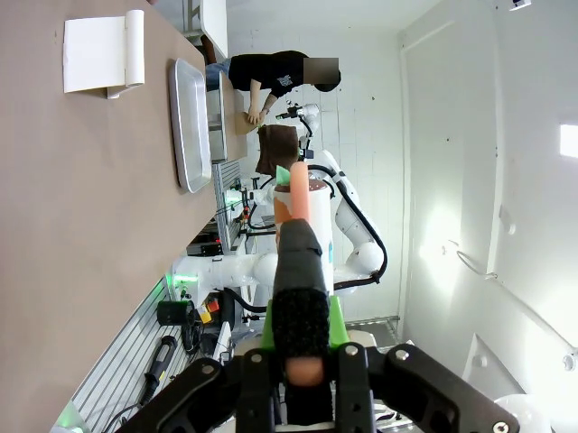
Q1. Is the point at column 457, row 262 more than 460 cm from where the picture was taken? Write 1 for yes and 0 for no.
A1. 0

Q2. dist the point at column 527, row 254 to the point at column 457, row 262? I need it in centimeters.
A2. 106.4 cm.

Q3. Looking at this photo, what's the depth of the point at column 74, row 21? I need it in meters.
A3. 0.285 m.

